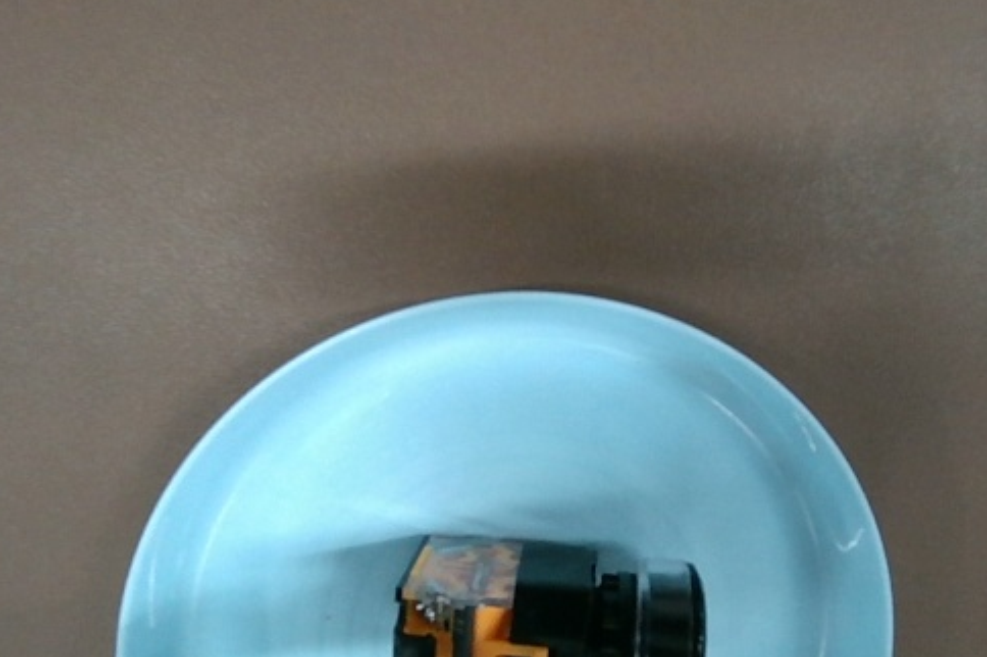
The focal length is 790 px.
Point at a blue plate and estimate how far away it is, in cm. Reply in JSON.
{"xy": [569, 419], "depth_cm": 18.8}
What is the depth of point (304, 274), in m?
0.181
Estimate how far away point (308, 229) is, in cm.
17.9
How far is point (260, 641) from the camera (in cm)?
19.4
